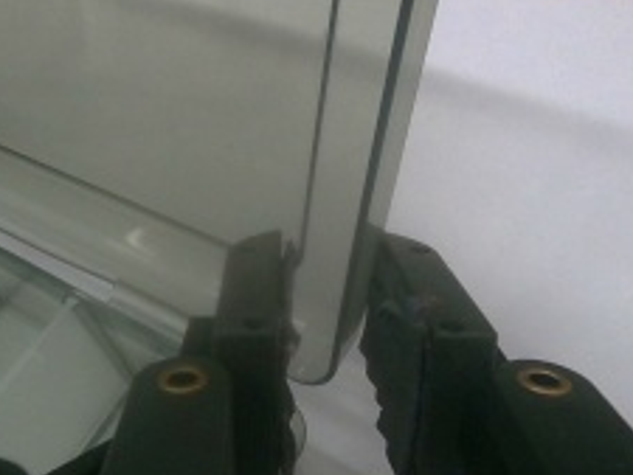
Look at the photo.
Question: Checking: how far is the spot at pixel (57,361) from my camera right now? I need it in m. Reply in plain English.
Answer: Along the camera's viewing axis, the spot at pixel (57,361) is 0.117 meters out.

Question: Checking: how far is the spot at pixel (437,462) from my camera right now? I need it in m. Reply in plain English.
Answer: Along the camera's viewing axis, the spot at pixel (437,462) is 0.081 meters out.

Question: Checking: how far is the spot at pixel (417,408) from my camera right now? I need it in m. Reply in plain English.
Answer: Along the camera's viewing axis, the spot at pixel (417,408) is 0.081 meters out.

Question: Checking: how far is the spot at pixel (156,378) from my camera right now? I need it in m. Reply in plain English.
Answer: Along the camera's viewing axis, the spot at pixel (156,378) is 0.069 meters out.

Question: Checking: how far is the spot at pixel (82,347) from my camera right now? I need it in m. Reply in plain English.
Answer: Along the camera's viewing axis, the spot at pixel (82,347) is 0.122 meters out.

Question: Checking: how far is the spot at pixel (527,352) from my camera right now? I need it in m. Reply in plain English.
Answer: Along the camera's viewing axis, the spot at pixel (527,352) is 0.148 meters out.

